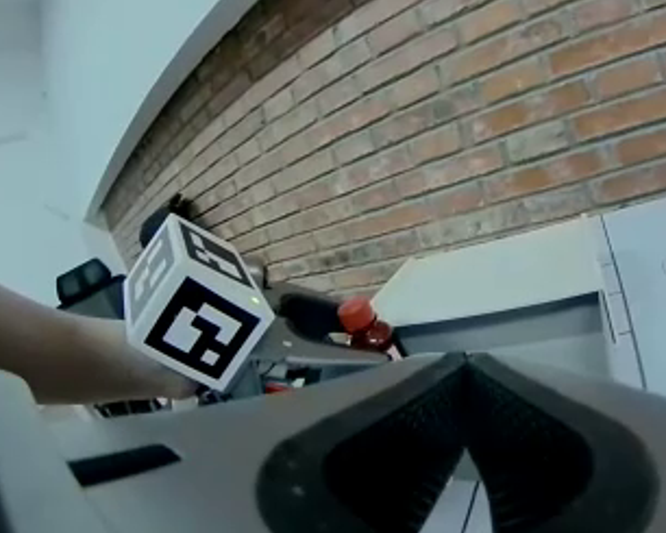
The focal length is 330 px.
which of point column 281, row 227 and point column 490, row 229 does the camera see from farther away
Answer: Point column 281, row 227.
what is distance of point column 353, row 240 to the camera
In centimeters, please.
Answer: Approximately 82.3 centimeters.
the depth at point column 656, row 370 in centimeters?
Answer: Approximately 17.0 centimeters.
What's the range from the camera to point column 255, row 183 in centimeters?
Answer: Approximately 97.9 centimeters.
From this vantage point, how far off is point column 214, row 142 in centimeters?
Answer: Approximately 103.7 centimeters.
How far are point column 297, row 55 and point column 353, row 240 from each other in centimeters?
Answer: Approximately 45.9 centimeters.
